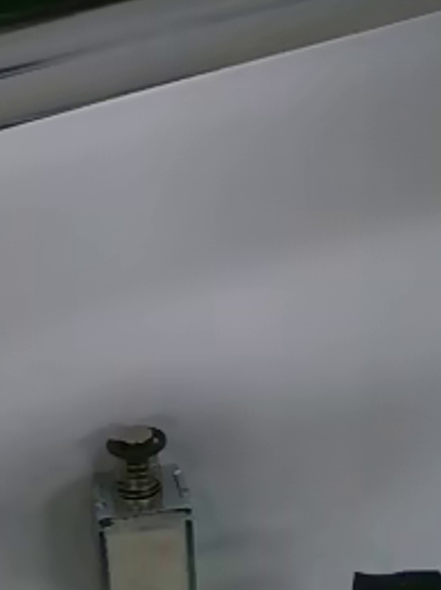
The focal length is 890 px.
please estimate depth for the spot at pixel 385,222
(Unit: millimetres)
Approximately 108 millimetres

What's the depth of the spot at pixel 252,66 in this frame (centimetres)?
Approximately 9.8 centimetres

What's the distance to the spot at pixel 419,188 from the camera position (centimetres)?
Approximately 10.8 centimetres

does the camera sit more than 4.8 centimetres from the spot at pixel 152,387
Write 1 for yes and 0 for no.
1

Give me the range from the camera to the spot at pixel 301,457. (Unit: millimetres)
Approximately 118 millimetres

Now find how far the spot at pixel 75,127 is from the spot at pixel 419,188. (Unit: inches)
Approximately 1.6 inches

